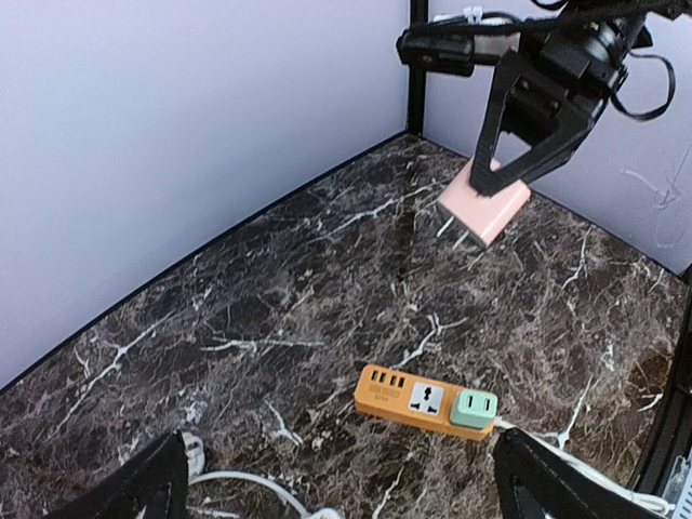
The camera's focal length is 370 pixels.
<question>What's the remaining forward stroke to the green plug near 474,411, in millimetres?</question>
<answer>For the fingertips to be even with the green plug near 474,411, the arm must advance 172 millimetres.</answer>
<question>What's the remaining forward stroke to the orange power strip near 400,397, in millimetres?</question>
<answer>For the fingertips to be even with the orange power strip near 400,397, the arm must advance 227 millimetres.</answer>
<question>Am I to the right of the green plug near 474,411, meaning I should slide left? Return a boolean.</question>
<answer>false</answer>
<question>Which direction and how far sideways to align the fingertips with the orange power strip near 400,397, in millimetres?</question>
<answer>The left/right displacement of the orange power strip near 400,397 relative to the tool tip is 65 millimetres right.</answer>
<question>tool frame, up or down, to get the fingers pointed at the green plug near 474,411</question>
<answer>In the tool frame, the vertical direction toward the green plug near 474,411 is down.</answer>
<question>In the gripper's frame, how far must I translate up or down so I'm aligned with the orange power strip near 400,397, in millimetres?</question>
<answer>The gripper's vertical error to the orange power strip near 400,397, expressed in its own frame, is 205 millimetres down.</answer>
